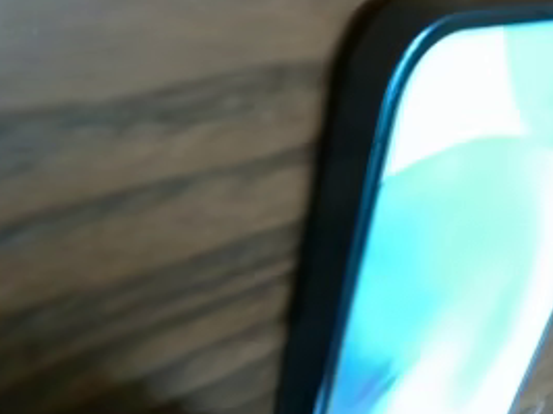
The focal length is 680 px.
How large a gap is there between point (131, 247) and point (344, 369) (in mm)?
38

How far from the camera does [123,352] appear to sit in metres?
0.07

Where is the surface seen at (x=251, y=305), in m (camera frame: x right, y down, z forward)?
(-0.003, 0.013, 0.085)

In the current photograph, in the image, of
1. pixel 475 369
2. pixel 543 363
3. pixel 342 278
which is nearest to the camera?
pixel 342 278

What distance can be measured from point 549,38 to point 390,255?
0.04 m

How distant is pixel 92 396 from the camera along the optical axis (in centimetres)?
7.3

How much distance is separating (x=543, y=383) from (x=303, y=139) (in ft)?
0.55

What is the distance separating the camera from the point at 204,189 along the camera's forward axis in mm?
71

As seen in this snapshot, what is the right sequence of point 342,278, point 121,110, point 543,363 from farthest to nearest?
point 543,363, point 342,278, point 121,110

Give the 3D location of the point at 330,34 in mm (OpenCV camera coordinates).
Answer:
(6, -18, 73)

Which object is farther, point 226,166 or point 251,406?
point 251,406

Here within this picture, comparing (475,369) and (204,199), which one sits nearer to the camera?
(204,199)

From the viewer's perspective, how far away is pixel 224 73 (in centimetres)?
6.6

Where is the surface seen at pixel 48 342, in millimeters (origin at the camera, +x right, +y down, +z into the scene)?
(-22, 13, 66)

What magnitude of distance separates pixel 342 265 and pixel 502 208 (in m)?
0.03

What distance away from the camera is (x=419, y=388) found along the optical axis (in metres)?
0.11

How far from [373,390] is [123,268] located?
0.05 metres

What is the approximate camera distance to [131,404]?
0.256 ft

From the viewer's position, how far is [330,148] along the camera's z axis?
0.08 m

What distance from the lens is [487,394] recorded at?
0.14 meters

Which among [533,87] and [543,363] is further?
[543,363]

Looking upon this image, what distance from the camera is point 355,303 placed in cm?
8.4
